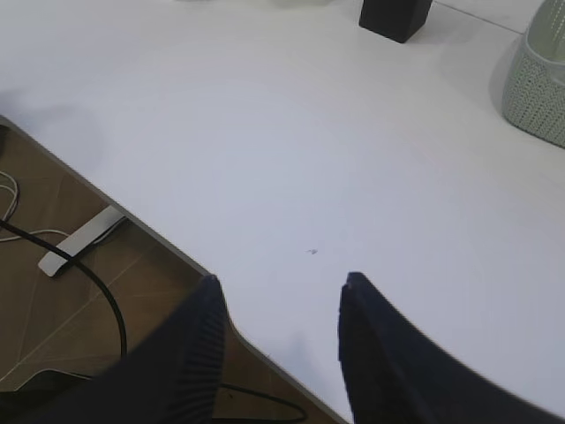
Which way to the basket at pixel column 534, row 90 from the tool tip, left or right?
Right
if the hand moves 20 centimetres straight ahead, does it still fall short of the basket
Yes
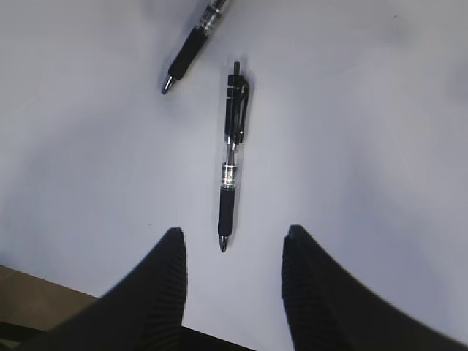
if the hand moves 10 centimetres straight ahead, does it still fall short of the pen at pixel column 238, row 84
Yes
